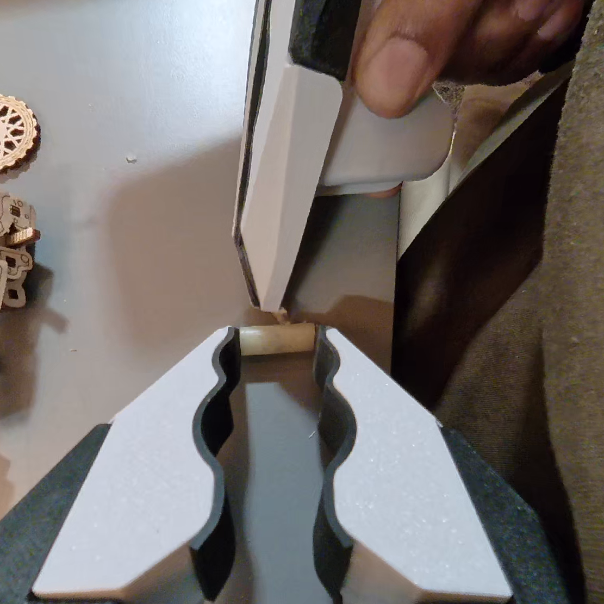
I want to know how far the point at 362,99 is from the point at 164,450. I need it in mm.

104 mm.

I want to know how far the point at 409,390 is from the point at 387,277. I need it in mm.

42 mm.

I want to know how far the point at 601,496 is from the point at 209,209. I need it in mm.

148 mm.

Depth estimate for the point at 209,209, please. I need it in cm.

17.2 cm.

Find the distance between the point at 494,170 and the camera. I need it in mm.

172 mm.

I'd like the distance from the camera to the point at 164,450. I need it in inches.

3.3 in.

